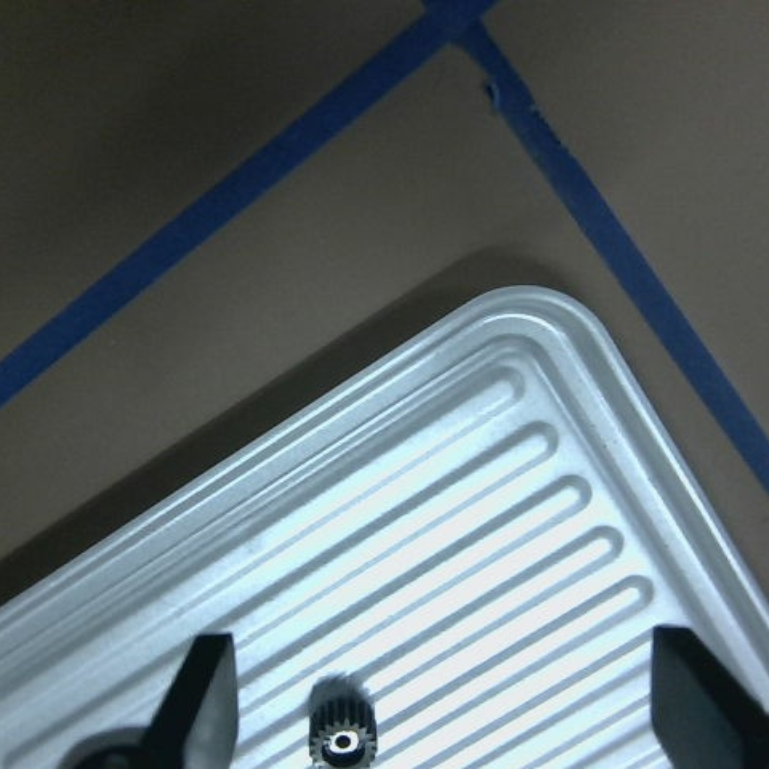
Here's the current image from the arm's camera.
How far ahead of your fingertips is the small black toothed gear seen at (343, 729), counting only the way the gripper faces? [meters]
0.063 meters.
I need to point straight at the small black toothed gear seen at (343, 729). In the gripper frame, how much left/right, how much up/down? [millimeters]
Left 25 millimeters; down 53 millimeters.
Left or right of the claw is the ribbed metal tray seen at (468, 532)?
Right.
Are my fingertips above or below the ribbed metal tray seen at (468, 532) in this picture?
Below.
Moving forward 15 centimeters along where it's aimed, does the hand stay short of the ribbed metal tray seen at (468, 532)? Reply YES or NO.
NO.
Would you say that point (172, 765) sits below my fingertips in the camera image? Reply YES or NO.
YES.
